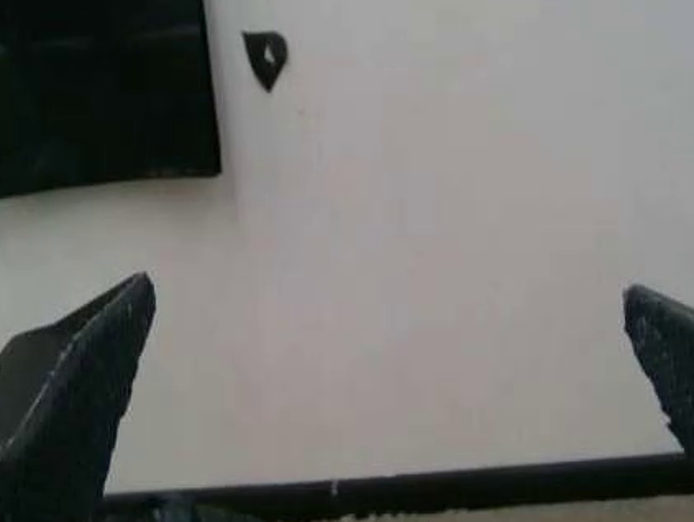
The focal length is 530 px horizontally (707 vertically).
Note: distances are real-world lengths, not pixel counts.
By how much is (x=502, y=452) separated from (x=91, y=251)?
576 mm

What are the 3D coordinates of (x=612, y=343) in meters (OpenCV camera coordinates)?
(0.336, 0.079, 0.687)

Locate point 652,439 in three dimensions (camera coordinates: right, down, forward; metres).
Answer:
(0.417, 0.183, 0.739)

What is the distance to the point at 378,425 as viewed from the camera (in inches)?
28.45

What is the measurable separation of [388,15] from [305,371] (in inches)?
13.43

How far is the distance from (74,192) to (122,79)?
0.137m

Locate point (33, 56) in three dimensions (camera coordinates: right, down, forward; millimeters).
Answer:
(-316, -154, 522)

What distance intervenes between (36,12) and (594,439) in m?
0.773

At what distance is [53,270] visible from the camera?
63.5cm

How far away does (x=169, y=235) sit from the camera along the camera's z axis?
625 millimetres

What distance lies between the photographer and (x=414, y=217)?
2.052ft

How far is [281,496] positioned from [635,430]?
0.495 metres

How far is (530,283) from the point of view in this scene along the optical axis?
65.7cm

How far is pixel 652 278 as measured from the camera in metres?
0.659

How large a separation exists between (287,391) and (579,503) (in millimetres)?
435

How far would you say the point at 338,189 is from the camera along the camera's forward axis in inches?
24.13

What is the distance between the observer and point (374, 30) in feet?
1.832

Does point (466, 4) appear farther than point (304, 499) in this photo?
No

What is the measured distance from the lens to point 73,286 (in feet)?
2.112
